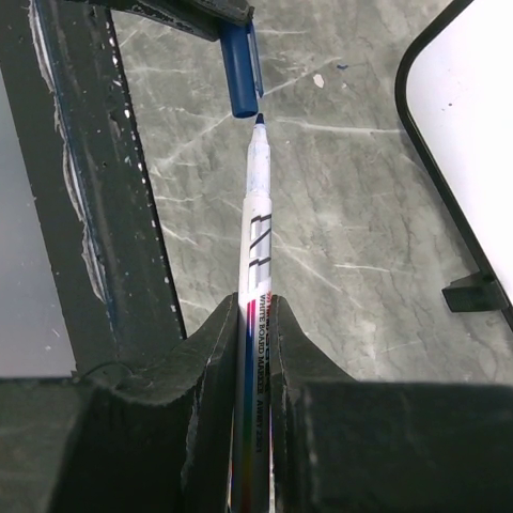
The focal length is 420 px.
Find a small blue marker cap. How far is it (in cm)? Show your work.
Location: (238, 42)
Edges: (235, 25), (250, 117)
Size in the image = √((250 − 235)² + (117 − 25)²) = 93 px
Physical size ≈ 3.6 cm
Depth = focal length × physical size / size in the image = 420 × 3.6 / 93 = 16.3 cm
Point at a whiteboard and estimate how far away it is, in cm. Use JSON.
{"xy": [504, 88], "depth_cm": 15.8}
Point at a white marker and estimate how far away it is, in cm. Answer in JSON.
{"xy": [251, 414], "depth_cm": 10.9}
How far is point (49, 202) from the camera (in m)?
0.336
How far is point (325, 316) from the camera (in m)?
0.253
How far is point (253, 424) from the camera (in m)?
0.107
